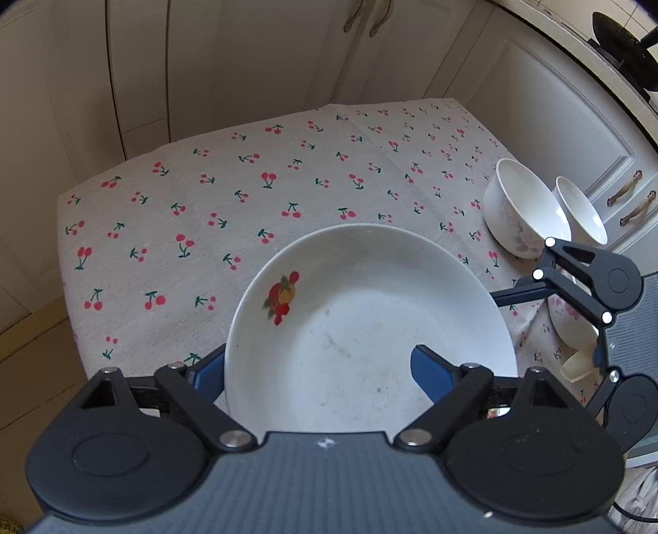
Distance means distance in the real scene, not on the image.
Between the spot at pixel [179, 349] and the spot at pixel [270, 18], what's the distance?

Close to 19.2 in.

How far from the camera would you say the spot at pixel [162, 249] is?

Close to 6.8 in.

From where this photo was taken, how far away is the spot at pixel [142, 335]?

I'd say 5.8 in.

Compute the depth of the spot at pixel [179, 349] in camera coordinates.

Looks like 6.0 in.

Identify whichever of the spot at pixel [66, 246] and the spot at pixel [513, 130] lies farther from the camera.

That's the spot at pixel [513, 130].

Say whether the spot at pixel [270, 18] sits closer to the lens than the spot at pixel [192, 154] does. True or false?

false

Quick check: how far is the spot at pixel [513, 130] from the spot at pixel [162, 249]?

My estimate is 33.5 in.

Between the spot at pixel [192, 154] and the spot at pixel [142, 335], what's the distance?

5.8 in

